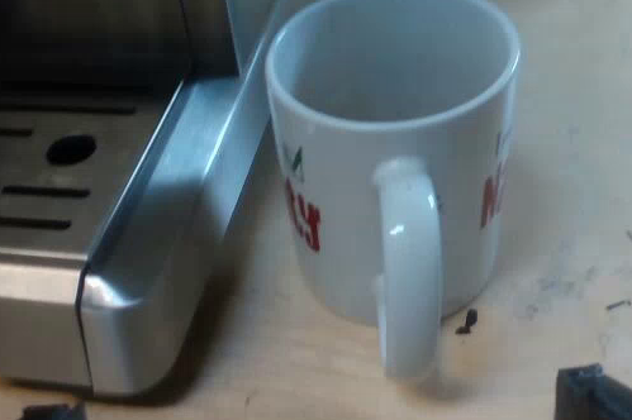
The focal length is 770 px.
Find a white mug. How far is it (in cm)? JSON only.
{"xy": [447, 192], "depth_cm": 24.8}
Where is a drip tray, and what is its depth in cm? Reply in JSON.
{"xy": [29, 167], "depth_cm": 29.1}
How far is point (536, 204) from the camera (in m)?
0.334
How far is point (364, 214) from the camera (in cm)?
25.4
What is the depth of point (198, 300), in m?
0.286
